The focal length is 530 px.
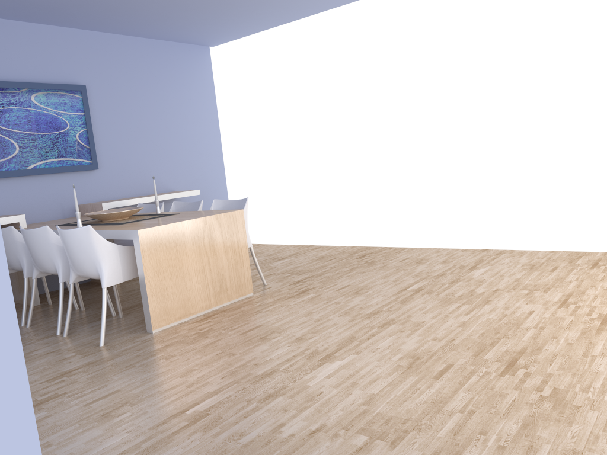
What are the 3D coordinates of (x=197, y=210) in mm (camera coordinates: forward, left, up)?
(4877, 982, 157)

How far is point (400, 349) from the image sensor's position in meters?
2.83

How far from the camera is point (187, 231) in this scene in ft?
12.5

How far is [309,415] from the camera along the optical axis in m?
2.22

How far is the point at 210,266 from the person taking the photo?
3992 mm

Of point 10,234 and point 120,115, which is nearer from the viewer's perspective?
point 10,234

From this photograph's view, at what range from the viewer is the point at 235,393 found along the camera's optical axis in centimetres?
250

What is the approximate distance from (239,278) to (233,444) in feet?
7.38

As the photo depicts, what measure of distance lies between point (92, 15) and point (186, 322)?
3376mm

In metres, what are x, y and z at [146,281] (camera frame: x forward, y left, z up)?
(3.55, 1.06, -0.36)

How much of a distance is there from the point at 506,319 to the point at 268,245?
4131 mm

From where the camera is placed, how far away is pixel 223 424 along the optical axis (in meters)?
2.21

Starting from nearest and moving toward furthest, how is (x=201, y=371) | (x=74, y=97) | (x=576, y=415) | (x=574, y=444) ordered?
(x=574, y=444) → (x=576, y=415) → (x=201, y=371) → (x=74, y=97)

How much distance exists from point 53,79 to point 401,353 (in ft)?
15.1

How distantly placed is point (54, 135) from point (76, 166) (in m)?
0.38

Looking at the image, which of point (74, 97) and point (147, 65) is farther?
point (147, 65)

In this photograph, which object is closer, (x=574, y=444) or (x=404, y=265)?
(x=574, y=444)

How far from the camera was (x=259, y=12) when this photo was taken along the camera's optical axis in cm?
571

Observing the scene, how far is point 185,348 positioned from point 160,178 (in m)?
3.64

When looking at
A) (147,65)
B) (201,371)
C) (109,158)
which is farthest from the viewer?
(147,65)

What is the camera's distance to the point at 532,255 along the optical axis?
474 centimetres

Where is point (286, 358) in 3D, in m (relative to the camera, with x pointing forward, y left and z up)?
(2.89, 0.10, -0.72)

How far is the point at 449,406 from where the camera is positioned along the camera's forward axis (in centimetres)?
217
